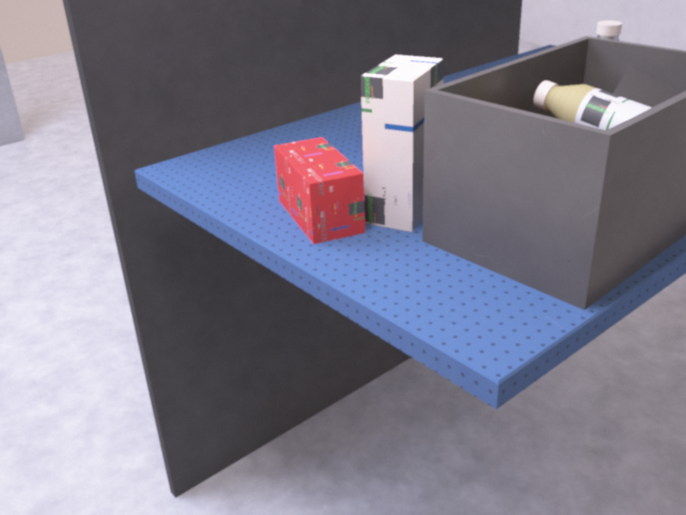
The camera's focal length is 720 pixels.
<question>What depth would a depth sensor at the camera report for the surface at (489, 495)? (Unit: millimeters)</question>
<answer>1400</answer>
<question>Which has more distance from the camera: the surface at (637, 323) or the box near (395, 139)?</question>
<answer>surface at (637, 323)</answer>
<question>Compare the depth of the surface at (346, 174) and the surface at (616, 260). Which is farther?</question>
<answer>surface at (346, 174)</answer>
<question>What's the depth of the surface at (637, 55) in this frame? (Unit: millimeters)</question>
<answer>843</answer>
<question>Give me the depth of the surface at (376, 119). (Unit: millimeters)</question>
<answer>773</answer>
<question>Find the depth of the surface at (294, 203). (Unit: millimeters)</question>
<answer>841</answer>
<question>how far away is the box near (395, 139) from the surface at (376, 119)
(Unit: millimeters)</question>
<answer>29</answer>
